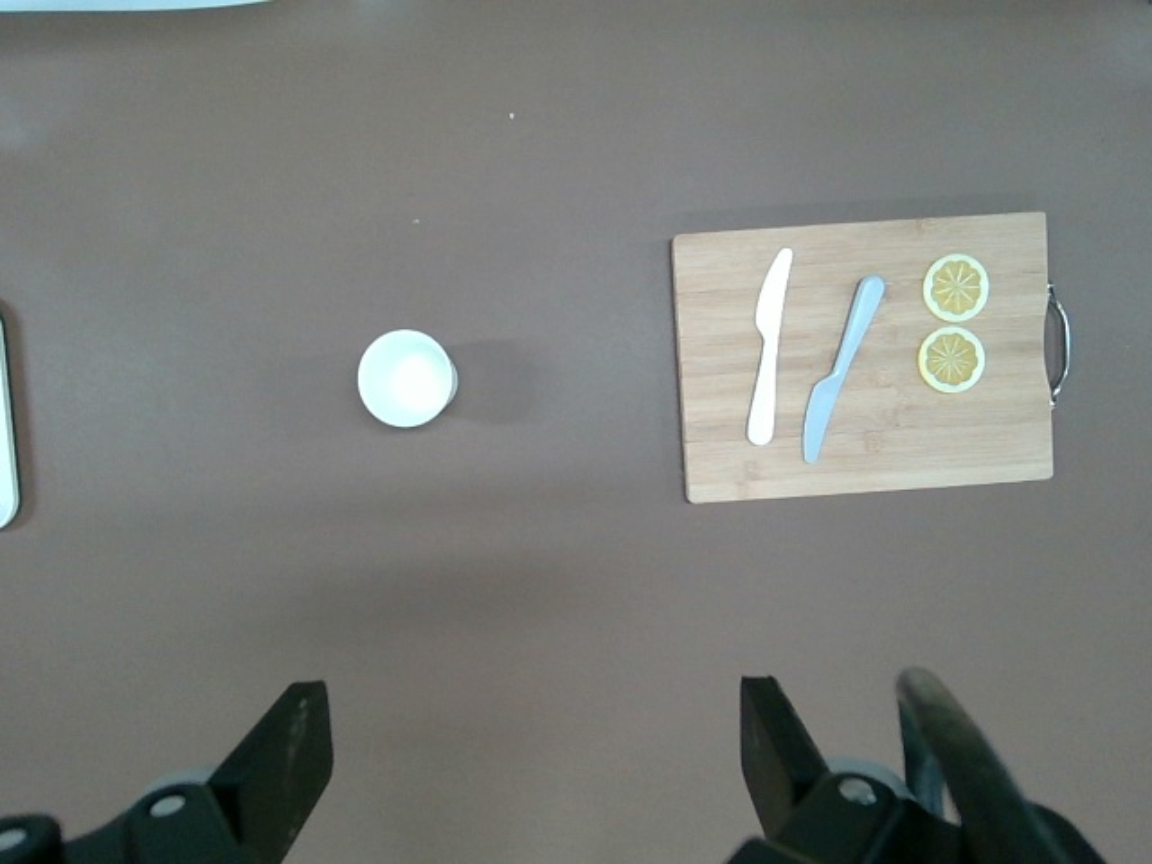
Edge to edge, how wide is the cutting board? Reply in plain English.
Something like 33.0 cm.

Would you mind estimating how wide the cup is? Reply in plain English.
It's about 7.7 cm across.

